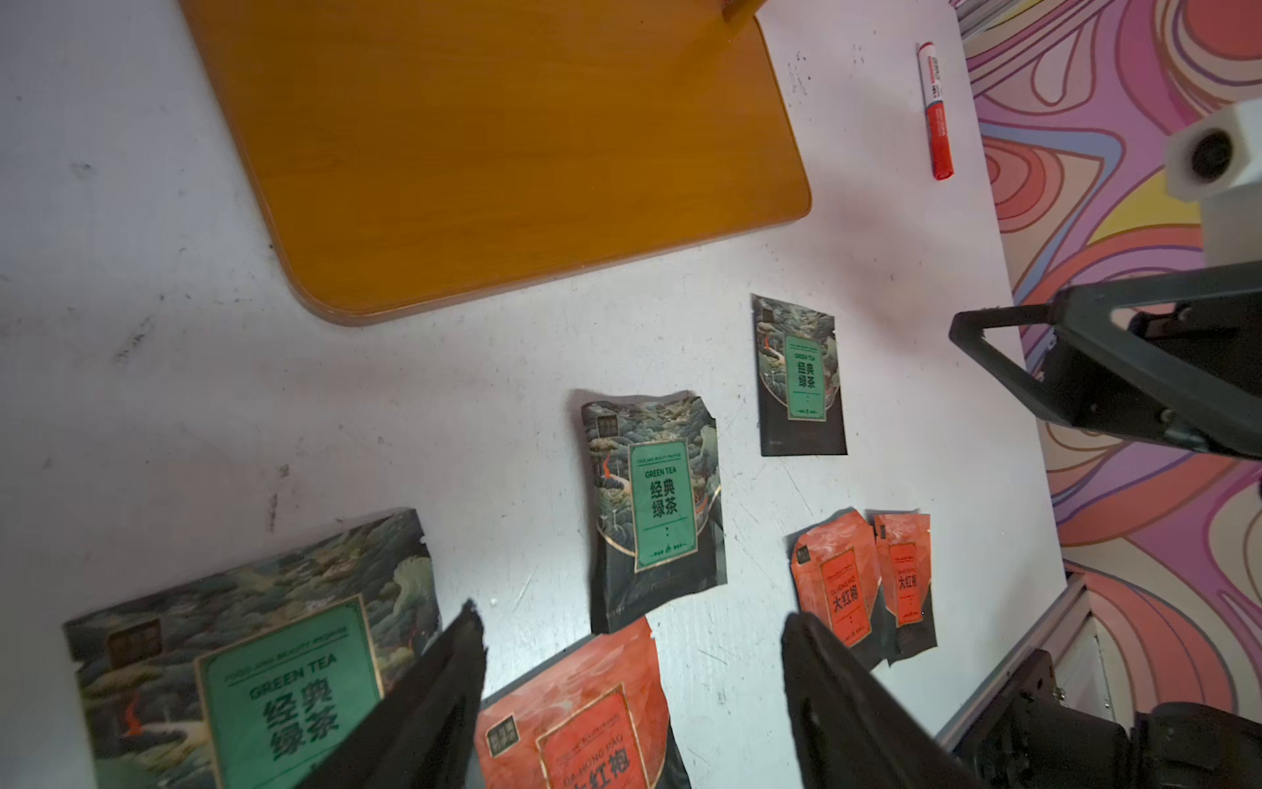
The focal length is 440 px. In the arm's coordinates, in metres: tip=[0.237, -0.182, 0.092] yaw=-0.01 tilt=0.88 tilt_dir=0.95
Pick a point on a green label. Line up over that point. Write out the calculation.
Green label: pixel (291, 692)
Spot straight below the gripper: (505, 577)
Error right in the picture ≈ -0.061 m
Error up in the picture ≈ -0.023 m
Picture right, in the arm's axes = (cos(yaw), sin(yaw)) = (cos(-0.01), sin(-0.01)) = (1.000, -0.010)
Picture up, in the arm's axes = (-sin(yaw), cos(yaw)) = (0.010, 1.000)
Move = error right × picture right + error up × picture up = -0.061 × (1.000, -0.010) + (-0.023) × (0.010, 1.000) = (-0.061, -0.022) m
Target = tip + move = (0.237, -0.182) + (-0.061, -0.022) = (0.176, -0.204) m
Length of the move = √((-0.061)² + (-0.022)²) = 0.065 m
Lined up already (within 0.02 m)? 0.065 ≥ 0.02, so no
